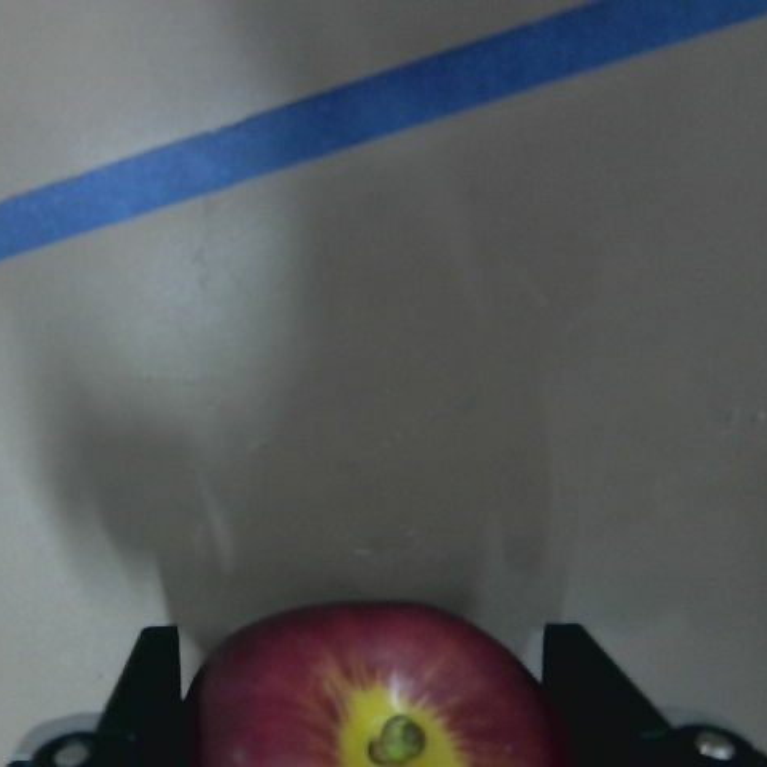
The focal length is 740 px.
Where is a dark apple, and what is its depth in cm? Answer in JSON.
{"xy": [355, 683], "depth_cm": 13.2}
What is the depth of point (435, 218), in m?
0.130
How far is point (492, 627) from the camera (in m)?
0.157
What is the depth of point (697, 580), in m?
0.151
